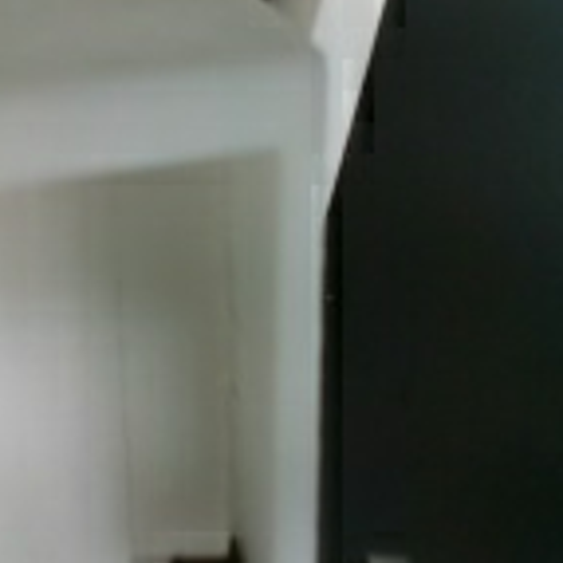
> the spot at (486, 316) or the spot at (364, 116) nearer to camera
Options: the spot at (486, 316) | the spot at (364, 116)
the spot at (364, 116)
> the spot at (352, 147) or the spot at (442, 478) nearer to camera
Options: the spot at (442, 478) | the spot at (352, 147)
the spot at (352, 147)
> The spot at (348, 344) is how far from the camera?
Options: 112.9 centimetres | 24.4 centimetres | 67.7 centimetres | 40.6 centimetres
24.4 centimetres
> Using depth, how far is the spot at (352, 147) from the spot at (486, 316)?
Options: 3.9 centimetres | 5.8 centimetres | 12.8 centimetres | 8.6 centimetres
8.6 centimetres
> Is the spot at (395, 411) less than 20 centimetres away from where the picture was taken?
Options: No | Yes
No
> At what distance from the camera does the spot at (438, 187) appear?
Options: 105.6 centimetres | 25.0 centimetres | 51.3 centimetres | 12.1 centimetres
25.0 centimetres
